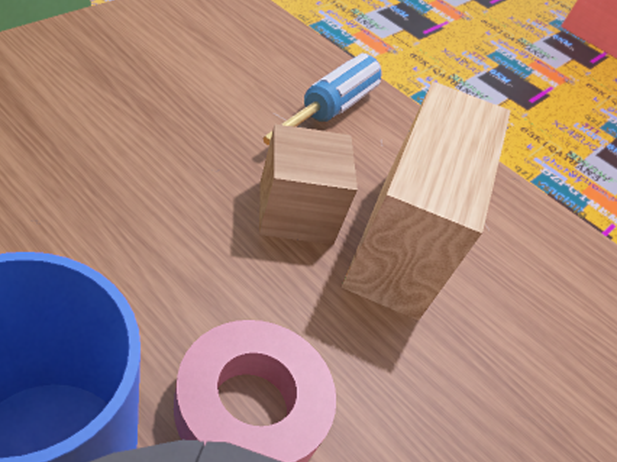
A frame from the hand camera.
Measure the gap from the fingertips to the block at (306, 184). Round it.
6 inches

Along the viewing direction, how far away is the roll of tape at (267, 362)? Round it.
10 inches

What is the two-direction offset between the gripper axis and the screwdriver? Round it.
right by 3 inches, then up by 6 inches

